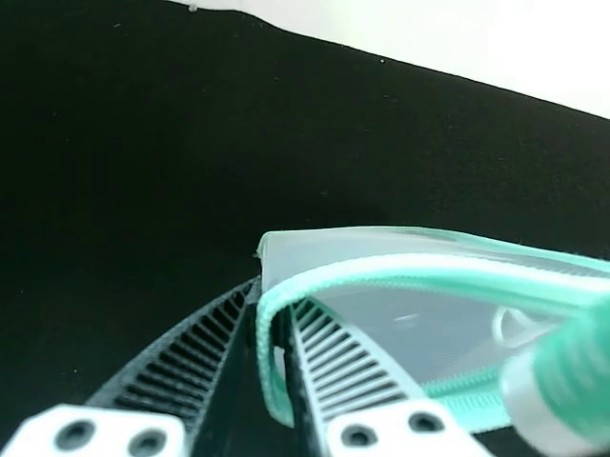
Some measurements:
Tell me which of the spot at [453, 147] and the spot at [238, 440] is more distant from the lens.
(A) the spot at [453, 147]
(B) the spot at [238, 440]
(A) the spot at [453, 147]
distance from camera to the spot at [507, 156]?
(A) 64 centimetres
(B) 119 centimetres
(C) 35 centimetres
(C) 35 centimetres
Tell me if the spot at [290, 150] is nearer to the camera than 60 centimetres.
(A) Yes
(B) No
(A) Yes
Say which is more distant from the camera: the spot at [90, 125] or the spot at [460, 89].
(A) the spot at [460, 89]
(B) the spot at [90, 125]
(A) the spot at [460, 89]
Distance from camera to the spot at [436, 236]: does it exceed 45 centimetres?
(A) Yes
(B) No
(B) No
